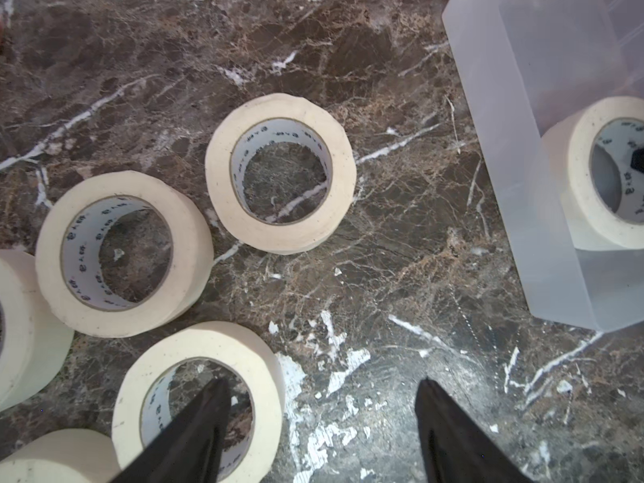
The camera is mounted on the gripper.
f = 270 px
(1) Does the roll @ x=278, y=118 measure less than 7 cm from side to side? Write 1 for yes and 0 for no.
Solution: 0
